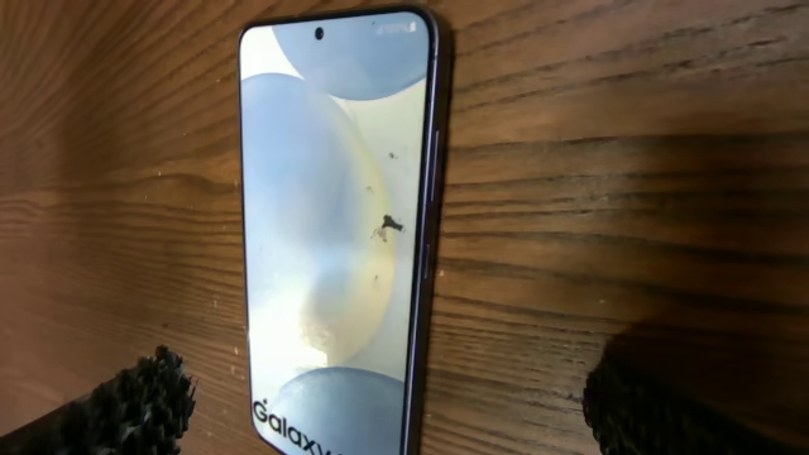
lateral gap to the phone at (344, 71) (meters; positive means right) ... -0.016
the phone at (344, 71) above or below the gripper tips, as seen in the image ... above
